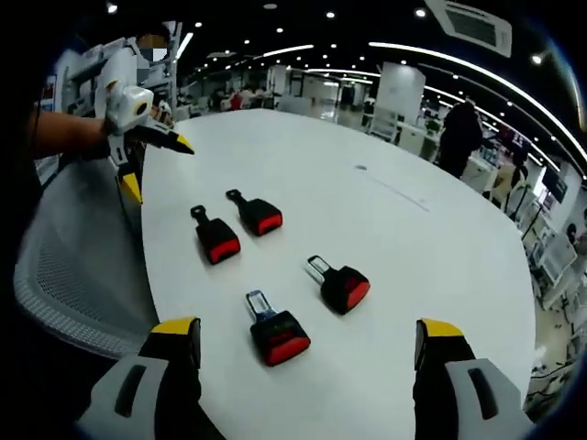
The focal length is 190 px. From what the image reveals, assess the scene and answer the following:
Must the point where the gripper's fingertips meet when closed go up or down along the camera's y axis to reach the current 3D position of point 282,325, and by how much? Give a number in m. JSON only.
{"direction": "down", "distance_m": 0.034}

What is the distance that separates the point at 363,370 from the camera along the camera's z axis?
0.160 metres

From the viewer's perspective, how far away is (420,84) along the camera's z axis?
3.027 meters

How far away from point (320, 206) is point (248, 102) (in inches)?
192.32

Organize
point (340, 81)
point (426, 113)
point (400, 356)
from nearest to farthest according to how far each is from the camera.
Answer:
point (400, 356) < point (426, 113) < point (340, 81)

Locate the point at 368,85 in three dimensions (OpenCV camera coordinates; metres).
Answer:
(1.963, -4.057, 4.259)

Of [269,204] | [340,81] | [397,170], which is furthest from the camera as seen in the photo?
[340,81]

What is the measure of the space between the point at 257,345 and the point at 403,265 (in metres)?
0.247

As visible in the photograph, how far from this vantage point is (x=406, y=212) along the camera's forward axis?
1.340 feet

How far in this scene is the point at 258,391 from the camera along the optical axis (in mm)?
137

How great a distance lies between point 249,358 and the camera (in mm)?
164

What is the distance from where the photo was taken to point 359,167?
58.5cm

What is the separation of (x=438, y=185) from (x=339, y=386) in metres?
0.734

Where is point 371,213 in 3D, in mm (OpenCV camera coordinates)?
(148, -29, 388)

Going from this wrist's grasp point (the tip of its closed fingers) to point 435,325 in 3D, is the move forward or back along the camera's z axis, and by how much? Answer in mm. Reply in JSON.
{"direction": "back", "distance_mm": 48}

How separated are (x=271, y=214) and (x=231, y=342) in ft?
0.639

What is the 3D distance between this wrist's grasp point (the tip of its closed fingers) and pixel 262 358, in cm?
9.6

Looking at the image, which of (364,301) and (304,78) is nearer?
(364,301)

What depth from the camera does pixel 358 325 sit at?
20.4 centimetres

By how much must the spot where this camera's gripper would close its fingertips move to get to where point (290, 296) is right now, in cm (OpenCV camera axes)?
(-1.6, 2.4, 10.5)

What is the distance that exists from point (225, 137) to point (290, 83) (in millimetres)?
5526

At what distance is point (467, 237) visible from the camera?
363 millimetres

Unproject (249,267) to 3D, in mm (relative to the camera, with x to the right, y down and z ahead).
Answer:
(-68, 55, 258)

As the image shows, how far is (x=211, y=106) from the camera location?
164.60 inches

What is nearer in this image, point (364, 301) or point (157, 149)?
point (364, 301)

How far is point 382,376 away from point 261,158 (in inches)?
23.61

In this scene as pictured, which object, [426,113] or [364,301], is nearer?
[364,301]
